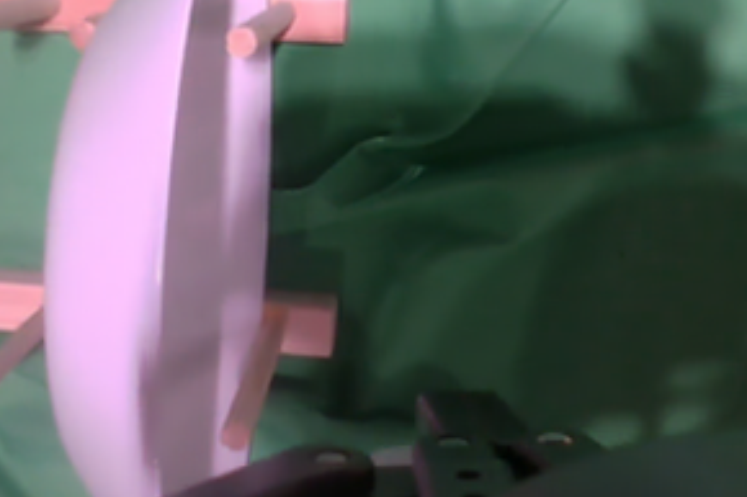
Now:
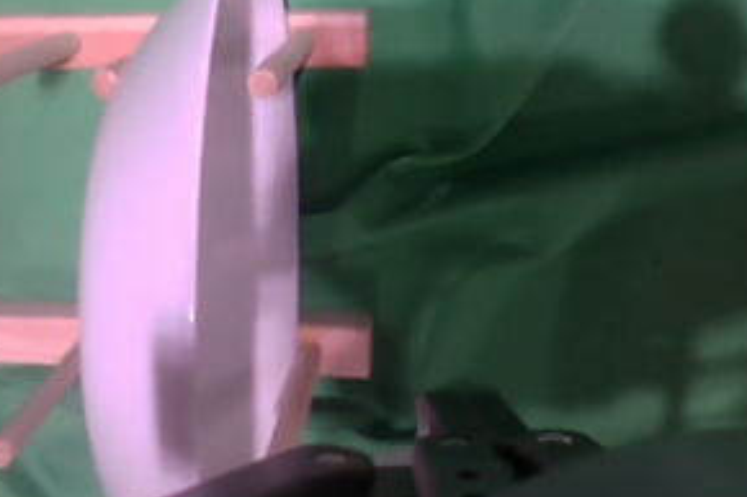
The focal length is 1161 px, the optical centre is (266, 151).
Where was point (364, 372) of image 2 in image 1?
[326, 351]
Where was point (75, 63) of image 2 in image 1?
[53, 24]
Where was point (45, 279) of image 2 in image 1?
[9, 245]
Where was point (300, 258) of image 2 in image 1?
[269, 230]
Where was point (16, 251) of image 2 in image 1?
out of view
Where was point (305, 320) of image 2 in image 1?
[271, 296]
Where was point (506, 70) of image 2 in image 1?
[483, 54]
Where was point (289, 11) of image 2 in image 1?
out of view
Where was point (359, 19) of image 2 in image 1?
out of view
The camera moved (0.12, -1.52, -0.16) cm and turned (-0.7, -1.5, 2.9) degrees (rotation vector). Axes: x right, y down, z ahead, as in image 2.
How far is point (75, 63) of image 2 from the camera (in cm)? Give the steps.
Match in image 1: (53, 24)
Lens distortion: small
With the camera's turn undone = (53, 24) rotated by (0.7, 1.5, -2.9) degrees = (78, 20)
Disparity in y = 20 − 63 = -43 px
Pixels from centre = 20 − 151 = -131 px
Depth = (focal length × move down − pixels from centre × move ahead) / disparity = (1161 × (-1.52) − (-131) × (-0.16)) / (-43) = (-1764.72 − 20.96) / (-43) = -1785.68 / (-43) = 41.5 cm
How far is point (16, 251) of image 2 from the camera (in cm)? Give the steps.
Match in image 1: out of view, so can't triangulate
Depth ≈ 45.3 cm
